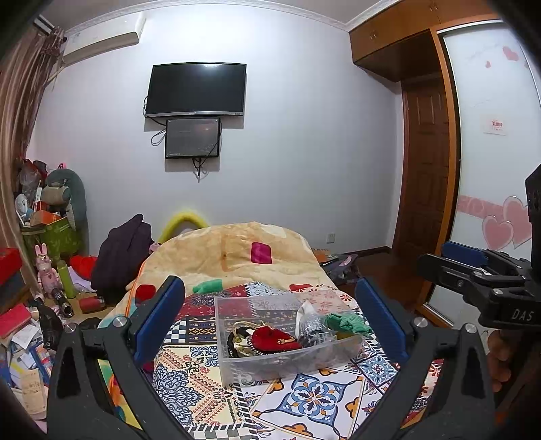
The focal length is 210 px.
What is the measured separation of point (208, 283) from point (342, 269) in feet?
3.827

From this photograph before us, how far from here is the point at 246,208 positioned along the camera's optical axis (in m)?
1.631

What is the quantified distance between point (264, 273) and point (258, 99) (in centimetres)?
134.2

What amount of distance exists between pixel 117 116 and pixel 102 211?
2.485 feet

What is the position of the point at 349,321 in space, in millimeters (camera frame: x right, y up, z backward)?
(124, -161, -280)

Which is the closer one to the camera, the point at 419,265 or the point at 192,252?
the point at 419,265

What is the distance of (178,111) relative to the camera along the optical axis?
1215 mm

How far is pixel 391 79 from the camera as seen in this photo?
169.1 cm

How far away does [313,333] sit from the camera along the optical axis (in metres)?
0.287

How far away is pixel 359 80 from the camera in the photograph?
1.621 meters

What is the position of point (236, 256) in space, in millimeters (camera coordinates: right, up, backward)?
(-129, -142, -769)

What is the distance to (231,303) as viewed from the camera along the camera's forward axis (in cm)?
38.2

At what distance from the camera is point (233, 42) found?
123.1cm

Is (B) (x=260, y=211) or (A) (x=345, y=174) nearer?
(B) (x=260, y=211)

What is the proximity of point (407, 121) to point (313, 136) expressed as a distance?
122.2cm

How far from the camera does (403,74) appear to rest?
1.488 metres

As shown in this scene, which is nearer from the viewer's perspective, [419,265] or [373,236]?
[419,265]
